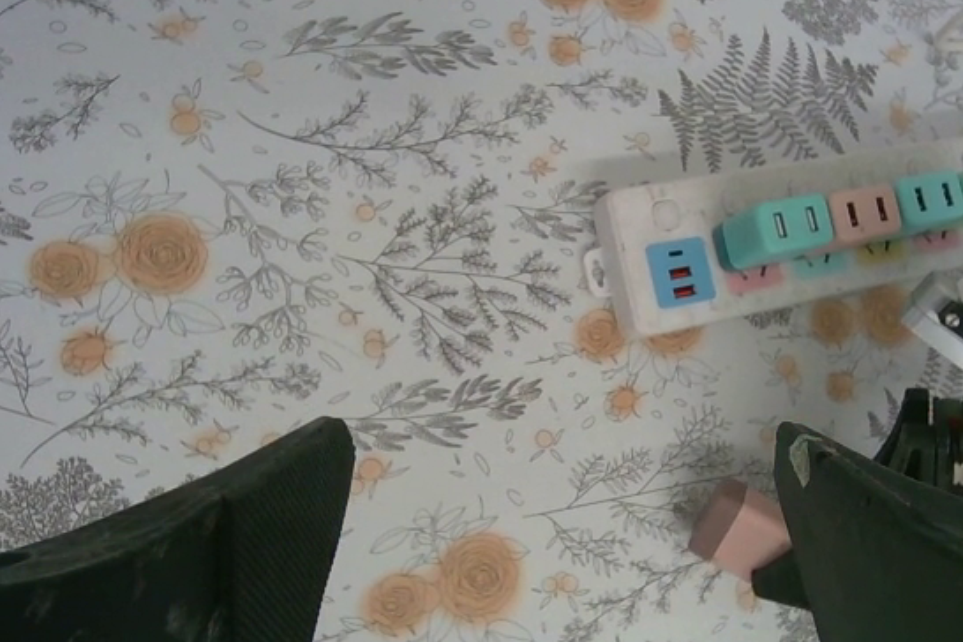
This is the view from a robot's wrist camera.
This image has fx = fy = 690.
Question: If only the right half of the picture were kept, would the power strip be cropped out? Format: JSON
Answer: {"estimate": "no"}

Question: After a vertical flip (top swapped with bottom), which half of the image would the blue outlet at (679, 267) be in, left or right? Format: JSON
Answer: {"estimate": "right"}

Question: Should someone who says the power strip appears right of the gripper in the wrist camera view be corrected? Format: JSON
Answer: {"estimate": "no"}

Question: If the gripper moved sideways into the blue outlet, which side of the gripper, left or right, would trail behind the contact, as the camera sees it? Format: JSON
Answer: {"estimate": "left"}

